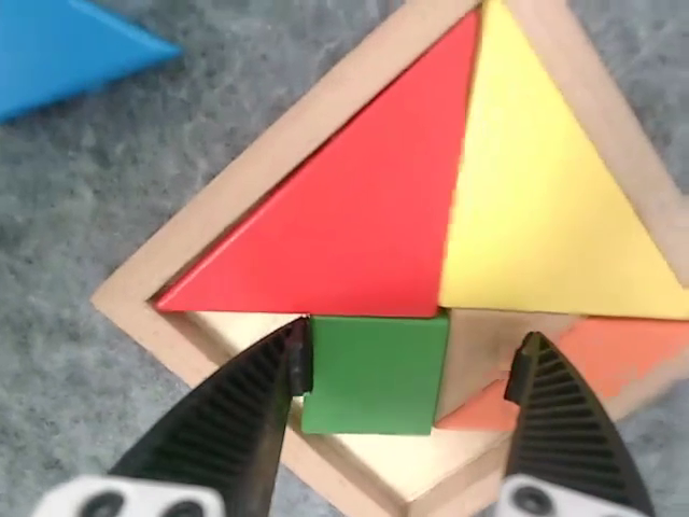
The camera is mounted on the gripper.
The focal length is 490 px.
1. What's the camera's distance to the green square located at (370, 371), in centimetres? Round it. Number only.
14
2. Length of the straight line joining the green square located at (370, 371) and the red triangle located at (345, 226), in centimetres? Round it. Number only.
4
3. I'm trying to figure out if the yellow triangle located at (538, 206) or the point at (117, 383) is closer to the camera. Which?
yellow triangle located at (538, 206)
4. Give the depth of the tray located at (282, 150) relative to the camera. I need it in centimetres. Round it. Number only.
12
